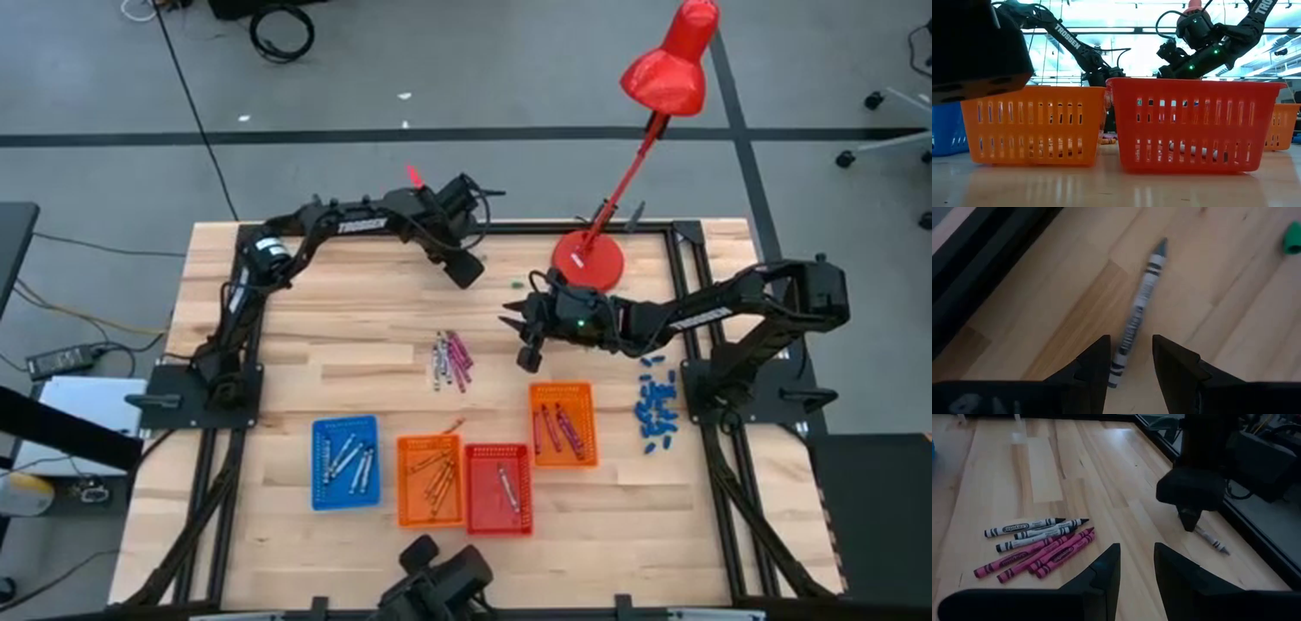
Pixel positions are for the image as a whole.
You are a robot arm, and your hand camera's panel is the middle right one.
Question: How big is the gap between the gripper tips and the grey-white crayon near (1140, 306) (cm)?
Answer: about 2.3 cm

